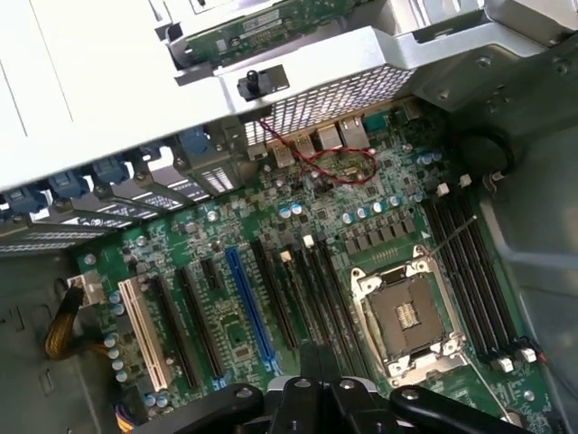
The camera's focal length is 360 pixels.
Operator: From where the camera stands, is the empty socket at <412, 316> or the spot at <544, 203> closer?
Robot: Comparing how far the empty socket at <412, 316> and the spot at <544, 203> are from the camera, the nearer is the spot at <544, 203>.
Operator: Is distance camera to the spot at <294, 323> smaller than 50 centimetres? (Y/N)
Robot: Y
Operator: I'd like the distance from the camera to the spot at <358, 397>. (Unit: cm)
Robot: From the viewpoint of this photo, the spot at <358, 397> is 10.0 centimetres away.
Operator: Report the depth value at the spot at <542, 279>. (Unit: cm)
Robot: Seen from the camera, the spot at <542, 279> lies at a depth of 25.9 centimetres.
